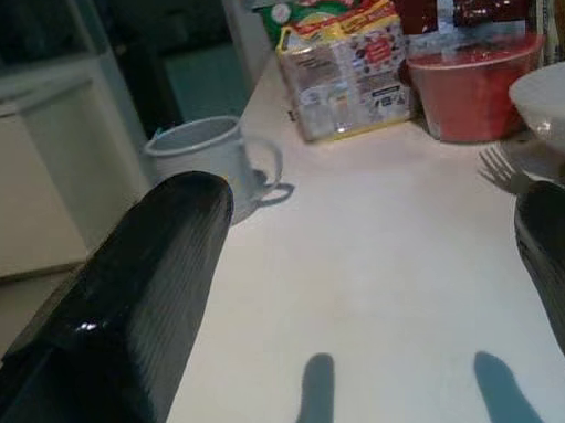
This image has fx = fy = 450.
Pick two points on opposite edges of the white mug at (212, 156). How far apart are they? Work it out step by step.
True span: about 10.6 cm
Endpoints: (169, 130), (270, 191)
Span in the image = sqrt((270 - 169)^2 + (191 - 130)^2) = 118 px
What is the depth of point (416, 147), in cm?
45.1
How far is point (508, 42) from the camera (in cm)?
43.4
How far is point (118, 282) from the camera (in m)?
0.061
